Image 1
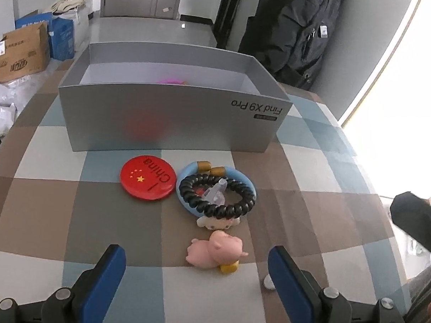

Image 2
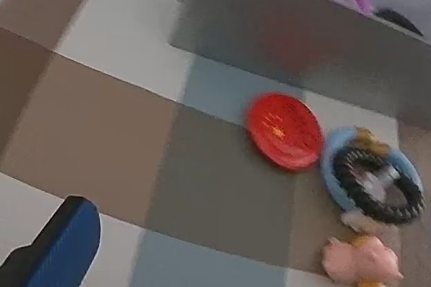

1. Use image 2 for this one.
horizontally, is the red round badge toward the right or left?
right
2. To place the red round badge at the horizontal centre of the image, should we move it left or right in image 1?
right
